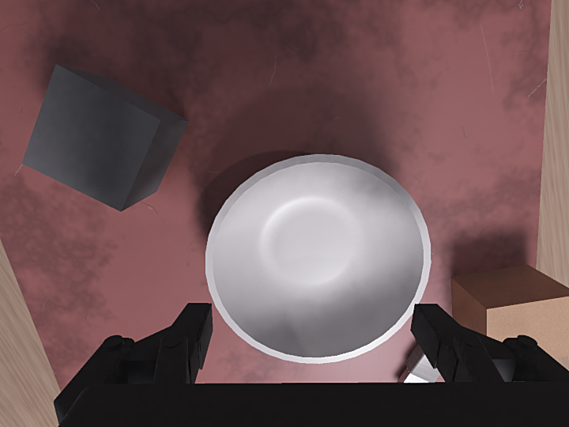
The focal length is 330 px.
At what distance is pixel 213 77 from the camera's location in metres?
0.139

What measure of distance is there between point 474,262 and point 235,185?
0.122m

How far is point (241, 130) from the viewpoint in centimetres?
14.5

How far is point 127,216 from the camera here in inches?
6.08

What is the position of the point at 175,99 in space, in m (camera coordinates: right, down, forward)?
(-0.046, -0.049, 0.141)

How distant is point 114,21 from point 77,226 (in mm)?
91

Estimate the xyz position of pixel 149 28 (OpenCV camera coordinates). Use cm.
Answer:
(-5.4, -7.5, 13.4)

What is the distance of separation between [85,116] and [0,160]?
0.237ft

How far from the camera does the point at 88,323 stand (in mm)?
169

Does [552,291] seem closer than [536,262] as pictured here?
Yes

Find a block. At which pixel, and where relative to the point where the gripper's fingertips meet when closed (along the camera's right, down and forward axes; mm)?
(103, 137), offset (-70, -60, 0)

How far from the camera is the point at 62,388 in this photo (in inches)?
7.05

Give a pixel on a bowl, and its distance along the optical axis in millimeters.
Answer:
[318,258], 157 millimeters

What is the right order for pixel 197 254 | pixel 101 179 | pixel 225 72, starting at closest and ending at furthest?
pixel 101 179 → pixel 225 72 → pixel 197 254

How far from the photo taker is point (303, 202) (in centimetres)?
15.0

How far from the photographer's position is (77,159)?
112 millimetres

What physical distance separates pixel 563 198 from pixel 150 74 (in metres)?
0.195

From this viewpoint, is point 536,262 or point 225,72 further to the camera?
point 536,262

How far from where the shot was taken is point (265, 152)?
14.8cm
